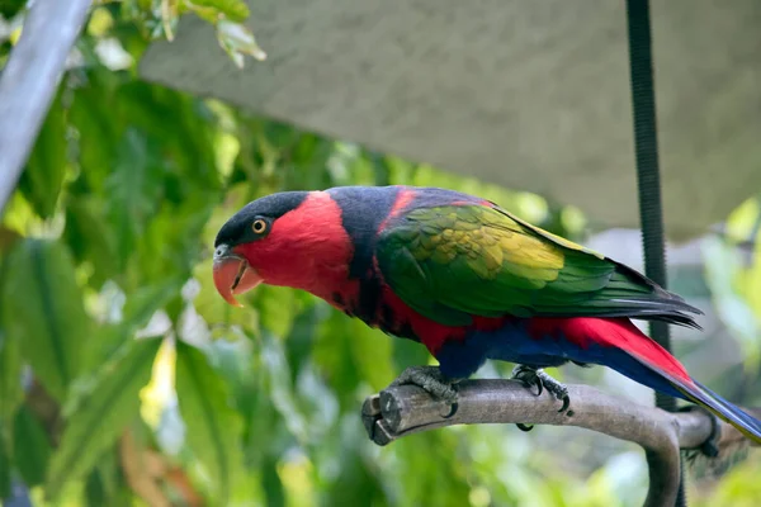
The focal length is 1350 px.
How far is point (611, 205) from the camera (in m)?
1.202
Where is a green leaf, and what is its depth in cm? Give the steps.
Location: (102, 416)
Endpoints: (48, 494), (154, 339)
Size in the image = √((154 − 48)² + (494 − 339)²) = 188 px
Real size ≈ 12.5 cm
Depth = focal length × real size / size in the image = 1350 × 12.5 / 188 = 89.8 cm
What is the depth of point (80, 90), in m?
1.017
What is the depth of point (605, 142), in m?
1.090
